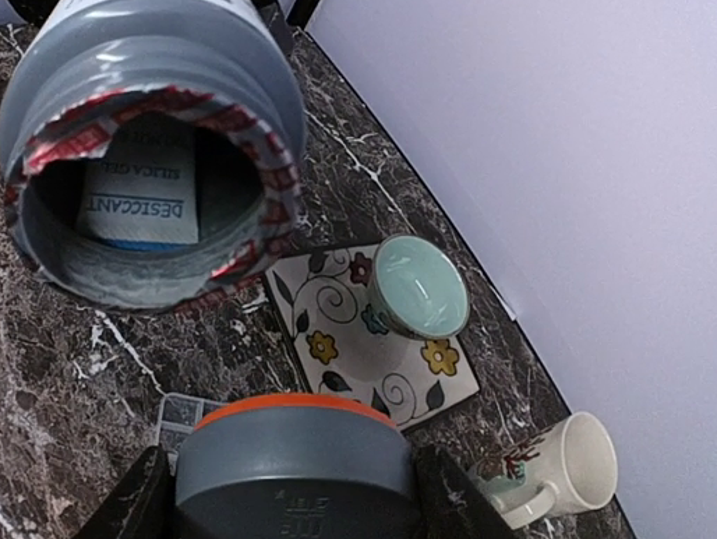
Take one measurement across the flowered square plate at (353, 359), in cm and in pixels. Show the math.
Real size: about 20.1 cm
Edges: (327, 250), (414, 423)
Size in pixels = sqrt((414 - 327)^2 + (423 - 250)^2) = 194 px
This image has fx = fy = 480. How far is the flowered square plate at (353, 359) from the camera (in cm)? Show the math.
Depth = focal length * real size / size in pixels = 480 * 20.1 / 194 = 49.7 cm
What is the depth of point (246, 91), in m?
0.059
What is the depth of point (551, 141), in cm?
55.1
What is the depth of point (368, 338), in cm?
47.6
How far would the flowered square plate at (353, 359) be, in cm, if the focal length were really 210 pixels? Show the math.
Depth = focal length * real size / size in pixels = 210 * 20.1 / 194 = 21.8 cm
